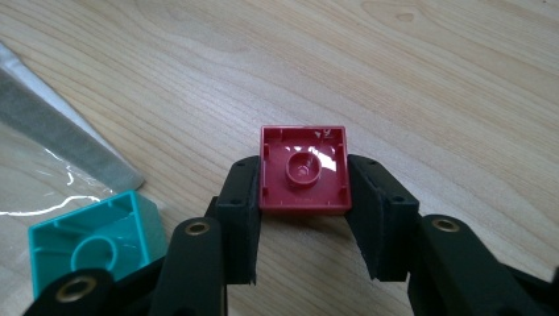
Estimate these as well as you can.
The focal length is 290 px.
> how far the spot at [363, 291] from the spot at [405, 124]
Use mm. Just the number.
71
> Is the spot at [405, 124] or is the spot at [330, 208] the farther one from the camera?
spot at [405, 124]
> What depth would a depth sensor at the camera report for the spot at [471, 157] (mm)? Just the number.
119
